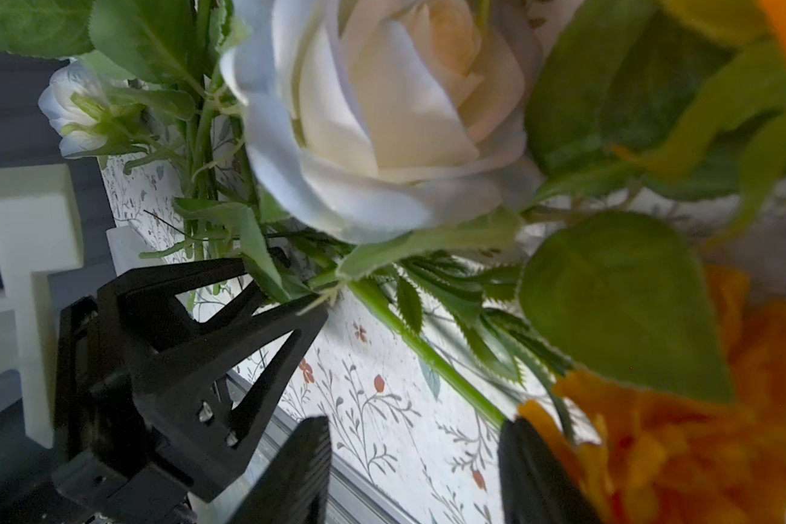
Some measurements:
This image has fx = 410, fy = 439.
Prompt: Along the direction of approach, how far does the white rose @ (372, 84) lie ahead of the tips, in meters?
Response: 0.019

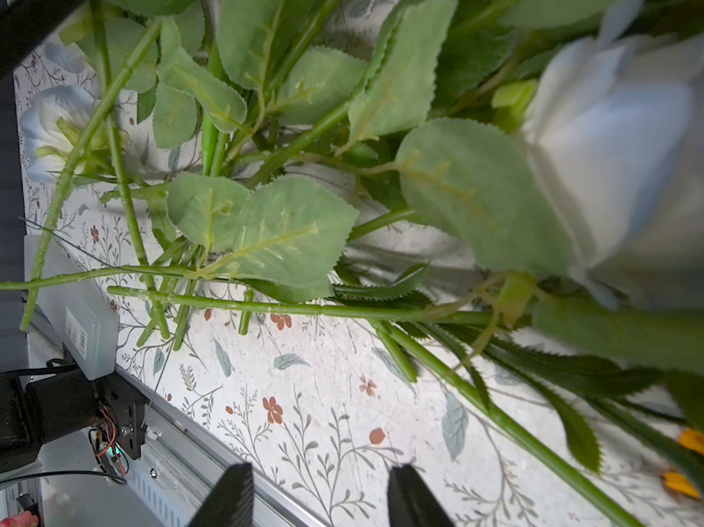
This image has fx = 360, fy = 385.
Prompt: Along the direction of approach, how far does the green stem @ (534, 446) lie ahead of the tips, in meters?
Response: 0.039

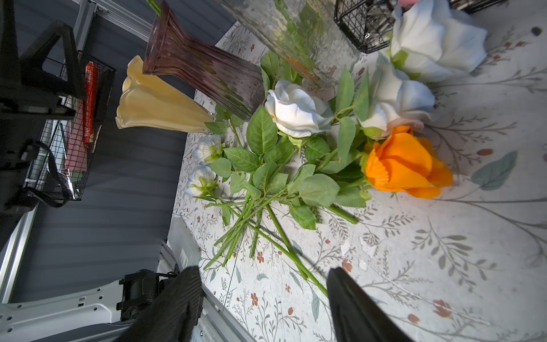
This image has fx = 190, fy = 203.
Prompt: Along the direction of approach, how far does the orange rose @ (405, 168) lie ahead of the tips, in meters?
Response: 0.075

